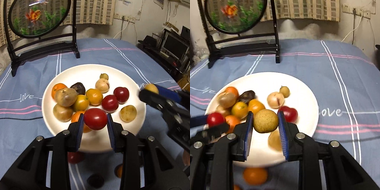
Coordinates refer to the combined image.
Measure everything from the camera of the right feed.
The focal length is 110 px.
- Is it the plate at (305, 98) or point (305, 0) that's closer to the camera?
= plate at (305, 98)
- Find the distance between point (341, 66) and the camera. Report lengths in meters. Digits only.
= 0.373
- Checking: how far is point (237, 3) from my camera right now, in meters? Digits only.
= 0.324
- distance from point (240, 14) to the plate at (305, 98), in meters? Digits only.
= 0.422
